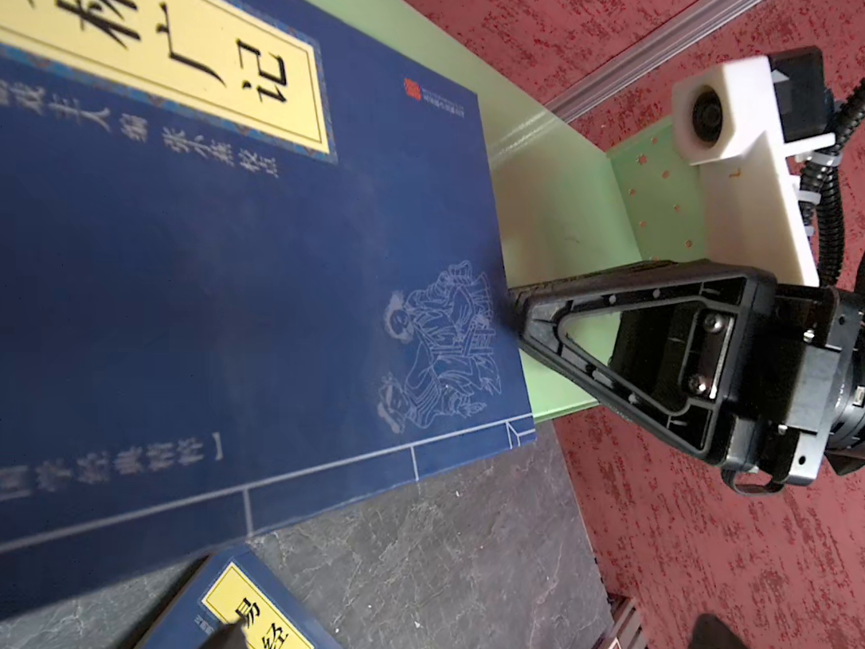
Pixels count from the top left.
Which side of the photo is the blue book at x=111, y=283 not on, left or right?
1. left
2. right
2
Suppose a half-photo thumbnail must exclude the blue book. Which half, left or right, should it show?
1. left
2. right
2
